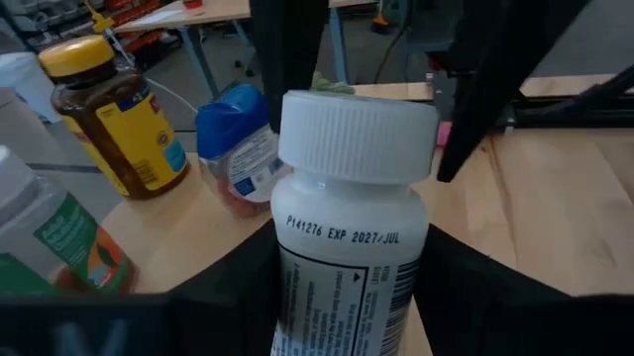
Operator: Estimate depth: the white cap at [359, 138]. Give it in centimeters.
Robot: Looks like 7.1 centimeters.
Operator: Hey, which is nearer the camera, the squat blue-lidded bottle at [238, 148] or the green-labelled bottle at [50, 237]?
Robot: Looks like the green-labelled bottle.
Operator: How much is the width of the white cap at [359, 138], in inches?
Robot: I'd say 0.7 inches.
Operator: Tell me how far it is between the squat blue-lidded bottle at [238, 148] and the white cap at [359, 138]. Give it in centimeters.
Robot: 16.2 centimeters
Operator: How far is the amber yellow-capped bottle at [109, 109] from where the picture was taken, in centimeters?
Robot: 24.5 centimeters.
